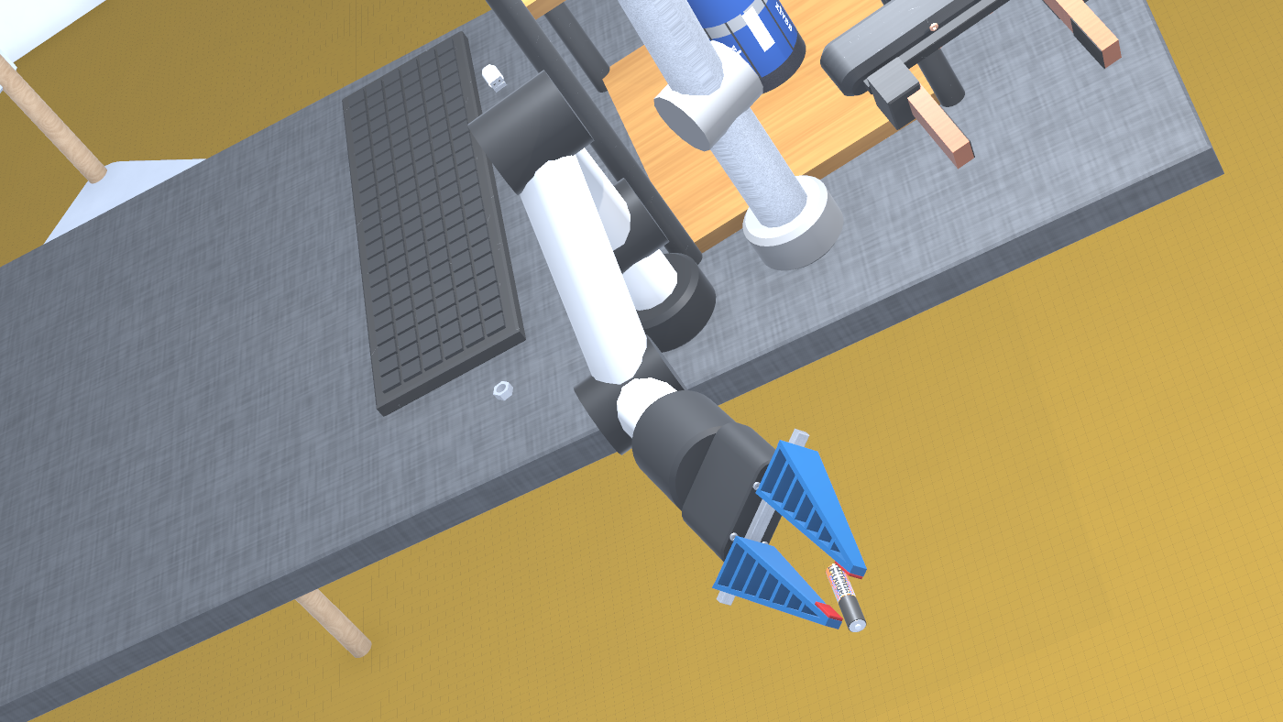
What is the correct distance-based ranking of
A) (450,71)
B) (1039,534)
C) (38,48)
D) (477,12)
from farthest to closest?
(38,48)
(477,12)
(1039,534)
(450,71)

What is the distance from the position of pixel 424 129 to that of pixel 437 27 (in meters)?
1.778

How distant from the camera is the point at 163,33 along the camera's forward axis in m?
4.222

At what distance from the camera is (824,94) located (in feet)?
5.794

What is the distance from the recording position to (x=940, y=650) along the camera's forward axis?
2.418 metres

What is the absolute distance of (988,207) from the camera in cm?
161.2

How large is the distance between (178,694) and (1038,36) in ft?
5.581

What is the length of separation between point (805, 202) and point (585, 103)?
0.573ft

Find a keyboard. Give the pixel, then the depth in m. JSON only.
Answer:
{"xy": [428, 227], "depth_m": 1.908}

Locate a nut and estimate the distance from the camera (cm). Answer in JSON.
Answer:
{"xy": [503, 390], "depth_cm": 173.8}

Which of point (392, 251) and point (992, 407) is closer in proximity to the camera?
point (392, 251)

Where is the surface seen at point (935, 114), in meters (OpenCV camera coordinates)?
(0.157, -0.131, 1.235)

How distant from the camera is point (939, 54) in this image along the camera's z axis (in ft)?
5.493

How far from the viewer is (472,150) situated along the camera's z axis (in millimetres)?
1951

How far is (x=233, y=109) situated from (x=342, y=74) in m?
0.230

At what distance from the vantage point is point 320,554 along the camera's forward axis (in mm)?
1732

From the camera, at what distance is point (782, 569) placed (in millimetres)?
1338

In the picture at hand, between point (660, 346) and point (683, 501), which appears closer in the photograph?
point (683, 501)

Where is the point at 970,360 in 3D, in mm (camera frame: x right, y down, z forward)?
(380, -1, 2667)
